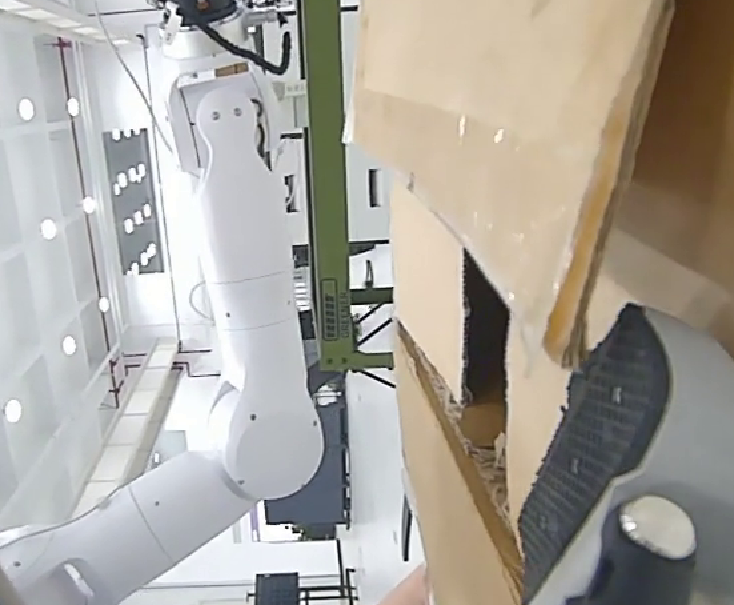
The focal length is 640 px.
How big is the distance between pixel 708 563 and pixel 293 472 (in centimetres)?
54.0

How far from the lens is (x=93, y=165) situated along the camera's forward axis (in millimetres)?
6840

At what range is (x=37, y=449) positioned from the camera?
20.499 feet

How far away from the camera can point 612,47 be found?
9.8 centimetres

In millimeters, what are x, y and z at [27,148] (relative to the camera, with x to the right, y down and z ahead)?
(-3602, -1628, 6316)

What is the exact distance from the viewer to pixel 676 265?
11.1 centimetres

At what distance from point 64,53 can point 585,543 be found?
26.604ft

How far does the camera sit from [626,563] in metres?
0.073

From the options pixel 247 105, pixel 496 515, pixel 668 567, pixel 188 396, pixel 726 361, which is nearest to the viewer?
pixel 668 567

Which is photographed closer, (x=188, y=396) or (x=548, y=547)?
(x=548, y=547)

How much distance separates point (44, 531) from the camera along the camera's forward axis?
0.544 metres

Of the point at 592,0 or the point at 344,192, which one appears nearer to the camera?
the point at 592,0

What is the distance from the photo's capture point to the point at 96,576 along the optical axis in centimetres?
53.1

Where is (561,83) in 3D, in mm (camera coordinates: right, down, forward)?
(33, -38, 113)

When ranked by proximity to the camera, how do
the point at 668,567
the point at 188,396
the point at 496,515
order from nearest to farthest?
the point at 668,567 → the point at 496,515 → the point at 188,396

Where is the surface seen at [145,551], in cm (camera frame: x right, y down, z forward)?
(-20.1, 22.5, 54.8)

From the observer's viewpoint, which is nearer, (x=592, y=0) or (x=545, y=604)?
(x=545, y=604)

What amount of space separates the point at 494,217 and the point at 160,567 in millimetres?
538

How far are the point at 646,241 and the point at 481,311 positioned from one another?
0.556 ft

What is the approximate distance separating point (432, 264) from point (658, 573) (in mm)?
257

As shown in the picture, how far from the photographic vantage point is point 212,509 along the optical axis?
22.61 inches

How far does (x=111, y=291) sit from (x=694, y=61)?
757.4 centimetres

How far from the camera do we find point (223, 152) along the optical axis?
1.727ft
